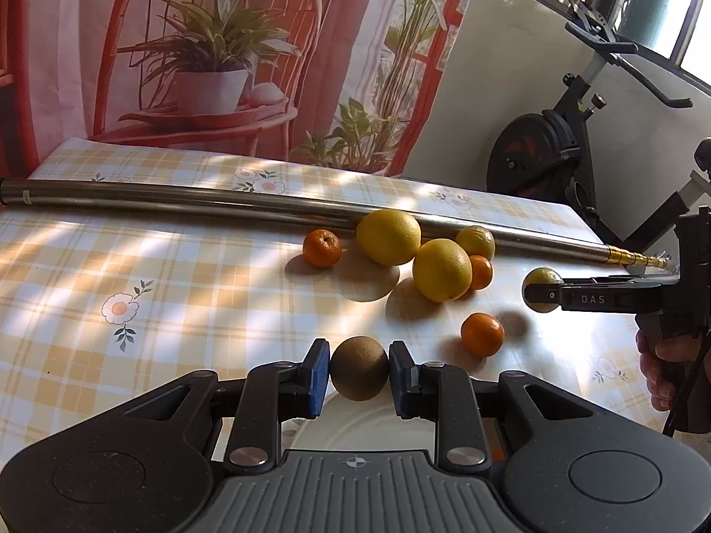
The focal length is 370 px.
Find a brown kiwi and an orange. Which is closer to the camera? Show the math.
Brown kiwi: pixel (359, 362), depth ≈ 13.6 cm
Orange: pixel (482, 331), depth ≈ 29.1 cm
Comparison: 13.6 < 29.1
Closer to the camera: brown kiwi
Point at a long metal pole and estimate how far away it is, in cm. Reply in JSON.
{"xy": [146, 197], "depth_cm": 31.3}
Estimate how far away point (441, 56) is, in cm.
90.4
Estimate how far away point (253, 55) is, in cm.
55.9
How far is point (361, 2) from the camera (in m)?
0.623
